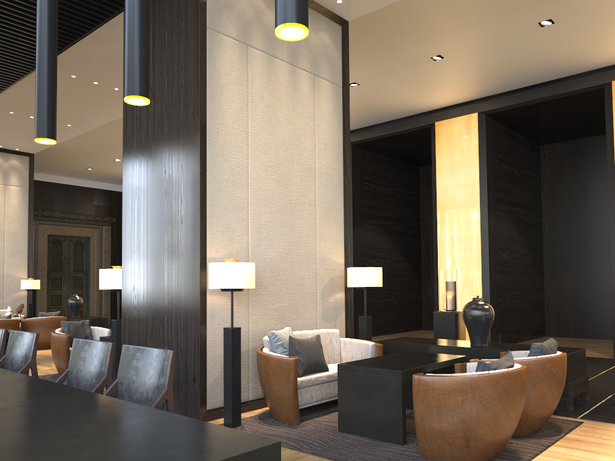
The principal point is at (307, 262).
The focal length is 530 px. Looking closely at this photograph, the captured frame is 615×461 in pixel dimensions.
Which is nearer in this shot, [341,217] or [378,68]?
[341,217]

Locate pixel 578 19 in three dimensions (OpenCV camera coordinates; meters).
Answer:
(3.36, -3.00, 6.58)

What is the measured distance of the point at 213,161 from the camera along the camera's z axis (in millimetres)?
4621

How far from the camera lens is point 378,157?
1212cm

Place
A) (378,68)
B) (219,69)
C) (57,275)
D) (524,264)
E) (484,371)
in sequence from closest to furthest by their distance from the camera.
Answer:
(484,371) → (219,69) → (378,68) → (524,264) → (57,275)

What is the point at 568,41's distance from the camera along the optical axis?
7.18m

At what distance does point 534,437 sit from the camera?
12.8ft

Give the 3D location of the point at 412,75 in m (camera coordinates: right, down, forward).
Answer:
(1.64, -2.91, 8.28)

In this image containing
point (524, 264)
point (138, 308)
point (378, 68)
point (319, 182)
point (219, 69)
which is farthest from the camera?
point (524, 264)

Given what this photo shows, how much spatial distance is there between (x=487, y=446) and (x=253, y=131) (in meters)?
3.34

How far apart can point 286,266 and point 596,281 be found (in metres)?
8.17

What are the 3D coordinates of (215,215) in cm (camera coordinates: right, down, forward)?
(-80, -40, 461)

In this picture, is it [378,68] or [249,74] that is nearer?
[249,74]

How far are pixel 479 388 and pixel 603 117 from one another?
8.48 metres

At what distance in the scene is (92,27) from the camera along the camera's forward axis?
5741 mm

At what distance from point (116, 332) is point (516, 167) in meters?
8.25

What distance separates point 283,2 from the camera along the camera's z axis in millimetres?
923

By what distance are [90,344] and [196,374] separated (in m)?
1.41

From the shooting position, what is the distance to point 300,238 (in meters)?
5.43

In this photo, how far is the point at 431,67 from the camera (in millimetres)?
7991

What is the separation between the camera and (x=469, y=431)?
321 centimetres

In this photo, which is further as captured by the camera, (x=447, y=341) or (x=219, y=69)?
(x=447, y=341)

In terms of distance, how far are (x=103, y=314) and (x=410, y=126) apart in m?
11.0
